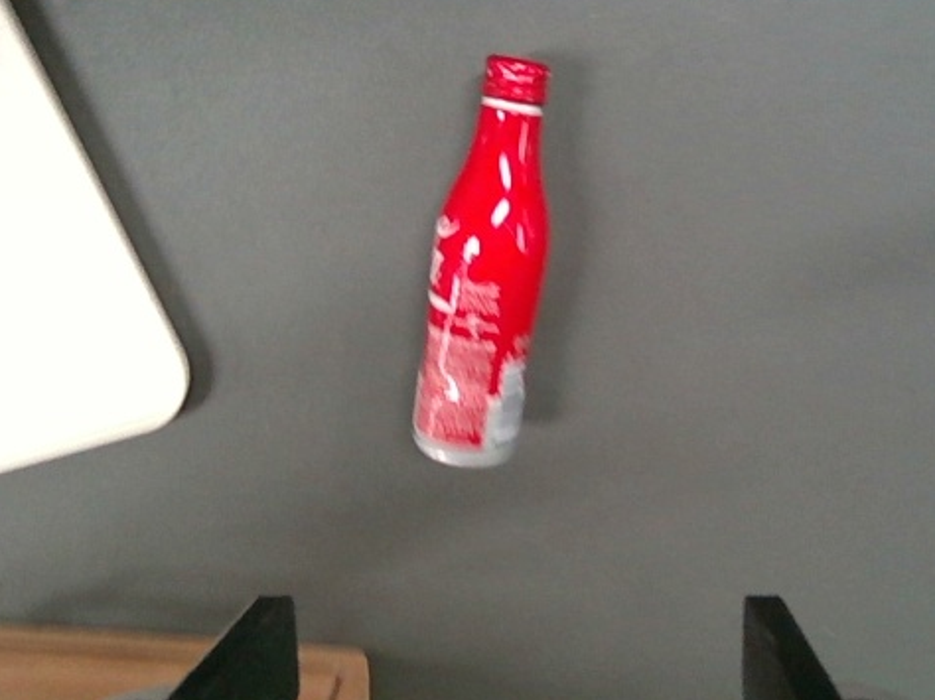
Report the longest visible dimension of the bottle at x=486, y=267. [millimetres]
187 mm.
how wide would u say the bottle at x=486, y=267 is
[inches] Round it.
2 in.
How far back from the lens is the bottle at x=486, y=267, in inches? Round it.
13 in.
